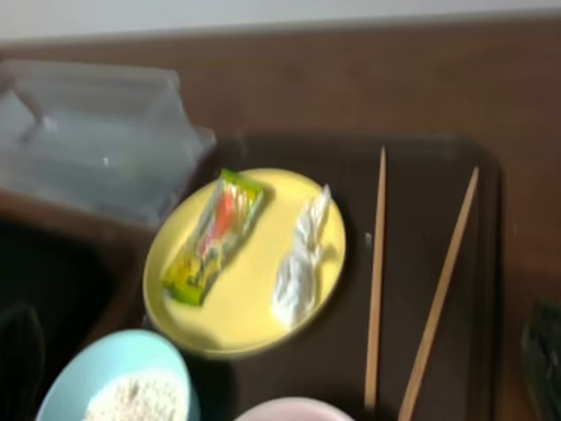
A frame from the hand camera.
### Where, left or right, would the rice be in a left-right mirrored copy of the picture?
[A] right
[B] left
[A] right

### What sign is the light blue bowl located at <131, 351>'s horizontal offset from centre if leftward counts as positive, positive or negative?
[A] negative
[B] positive
[B] positive

